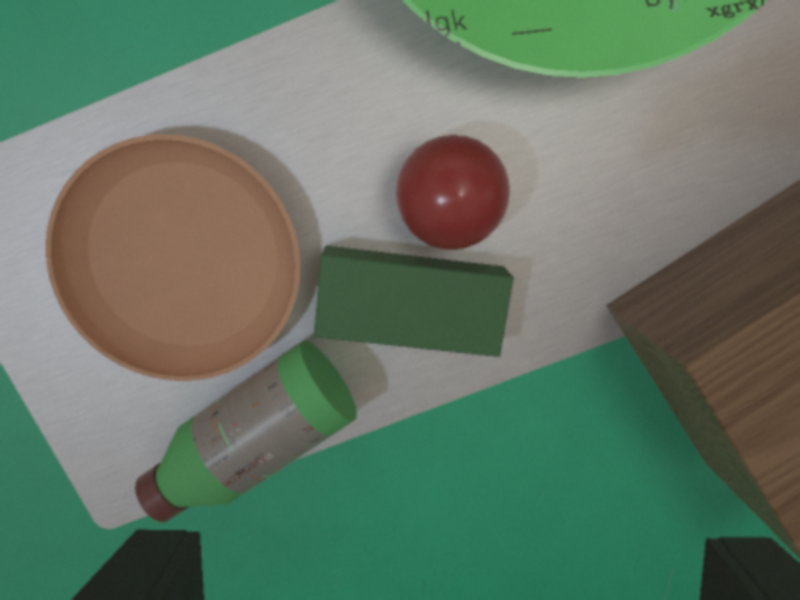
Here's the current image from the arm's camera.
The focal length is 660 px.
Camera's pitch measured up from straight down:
15 degrees
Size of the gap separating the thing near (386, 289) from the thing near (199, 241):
1.0 cm
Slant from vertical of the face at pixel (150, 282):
90 degrees
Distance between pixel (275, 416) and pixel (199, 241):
10.3 cm
